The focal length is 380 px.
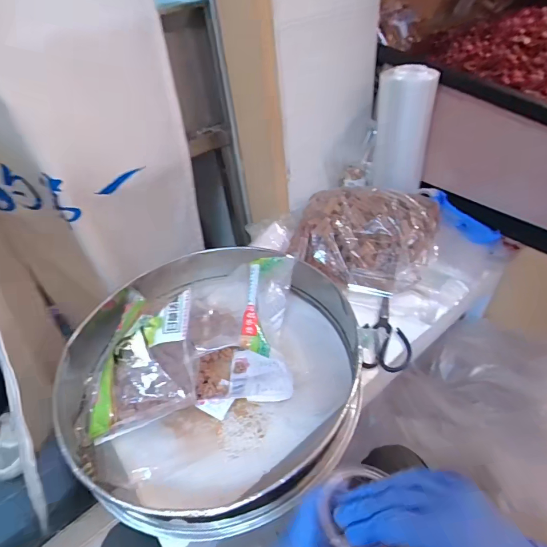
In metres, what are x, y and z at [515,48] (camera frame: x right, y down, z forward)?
(0.454, -0.422, 0.708)

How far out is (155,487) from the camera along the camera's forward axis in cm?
50.3

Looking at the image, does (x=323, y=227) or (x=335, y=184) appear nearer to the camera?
(x=323, y=227)

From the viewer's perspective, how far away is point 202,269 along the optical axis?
2.340ft

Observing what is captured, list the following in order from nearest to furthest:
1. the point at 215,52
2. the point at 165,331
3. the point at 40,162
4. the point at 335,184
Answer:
1. the point at 165,331
2. the point at 40,162
3. the point at 215,52
4. the point at 335,184

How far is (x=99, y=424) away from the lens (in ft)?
1.771

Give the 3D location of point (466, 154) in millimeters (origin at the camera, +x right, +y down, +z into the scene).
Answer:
(504, -311, 982)

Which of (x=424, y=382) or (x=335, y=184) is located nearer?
(x=424, y=382)

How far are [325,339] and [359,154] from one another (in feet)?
1.549

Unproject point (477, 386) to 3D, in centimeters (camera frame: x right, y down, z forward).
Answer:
(34.2, 19.0, 62.8)

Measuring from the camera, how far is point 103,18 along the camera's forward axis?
2.101 feet

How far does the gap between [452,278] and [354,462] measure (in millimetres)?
408

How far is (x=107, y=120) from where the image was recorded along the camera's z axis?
72.7cm

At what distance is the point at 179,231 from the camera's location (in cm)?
94.9

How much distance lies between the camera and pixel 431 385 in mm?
733

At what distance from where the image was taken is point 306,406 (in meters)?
0.564

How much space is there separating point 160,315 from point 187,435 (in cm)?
18.0

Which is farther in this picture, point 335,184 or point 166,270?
point 335,184

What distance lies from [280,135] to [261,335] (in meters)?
0.443

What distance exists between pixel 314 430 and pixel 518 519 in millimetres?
368

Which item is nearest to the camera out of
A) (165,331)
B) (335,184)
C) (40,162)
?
(165,331)

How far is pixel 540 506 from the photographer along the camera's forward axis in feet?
1.778

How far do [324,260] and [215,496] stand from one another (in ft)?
1.421
